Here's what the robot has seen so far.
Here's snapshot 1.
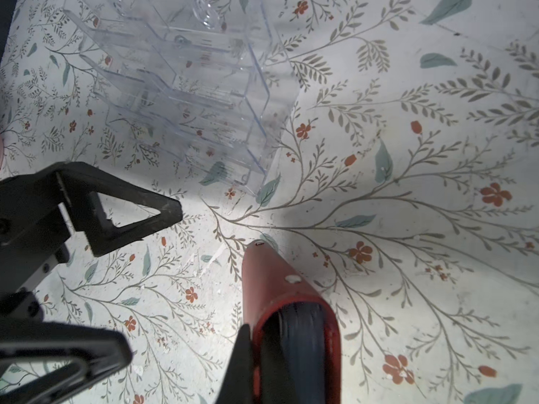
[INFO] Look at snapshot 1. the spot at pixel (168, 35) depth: 292 mm
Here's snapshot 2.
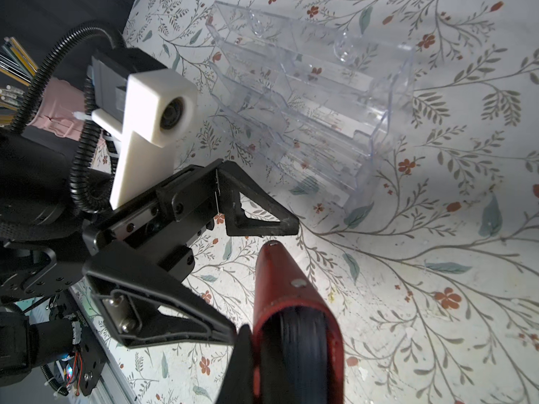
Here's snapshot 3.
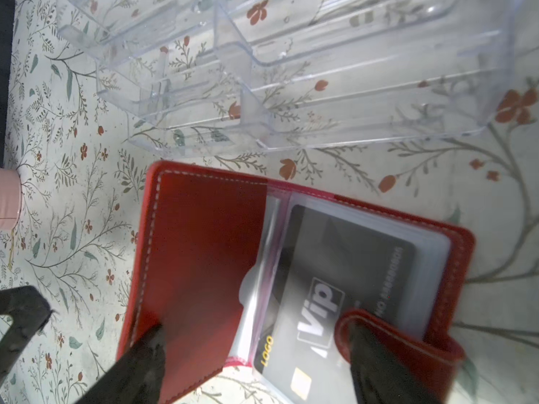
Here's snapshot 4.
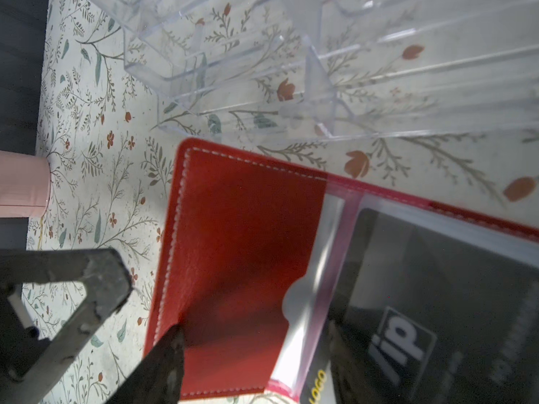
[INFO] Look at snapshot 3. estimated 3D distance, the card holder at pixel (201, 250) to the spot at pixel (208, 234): 7 mm
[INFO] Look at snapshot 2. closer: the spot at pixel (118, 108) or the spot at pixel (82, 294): The spot at pixel (118, 108)
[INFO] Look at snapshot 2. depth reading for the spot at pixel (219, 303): 298 mm
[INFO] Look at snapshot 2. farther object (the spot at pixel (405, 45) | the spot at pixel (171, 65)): The spot at pixel (171, 65)
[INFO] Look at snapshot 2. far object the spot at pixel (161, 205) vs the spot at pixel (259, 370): The spot at pixel (161, 205)
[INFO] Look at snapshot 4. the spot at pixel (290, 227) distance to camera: 99 mm
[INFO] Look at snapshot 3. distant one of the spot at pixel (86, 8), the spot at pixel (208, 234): The spot at pixel (86, 8)
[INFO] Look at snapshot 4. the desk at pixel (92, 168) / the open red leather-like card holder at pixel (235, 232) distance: 266 mm
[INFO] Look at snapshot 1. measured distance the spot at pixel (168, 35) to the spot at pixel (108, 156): 159 mm
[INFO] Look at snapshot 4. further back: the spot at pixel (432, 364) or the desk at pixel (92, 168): The desk at pixel (92, 168)
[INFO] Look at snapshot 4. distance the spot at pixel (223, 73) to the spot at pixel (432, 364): 170 mm
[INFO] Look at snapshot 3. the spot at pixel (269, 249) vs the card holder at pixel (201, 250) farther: The spot at pixel (269, 249)
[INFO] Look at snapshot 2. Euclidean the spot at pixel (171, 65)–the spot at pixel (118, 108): 365 mm
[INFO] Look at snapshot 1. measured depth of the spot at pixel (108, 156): 307 mm
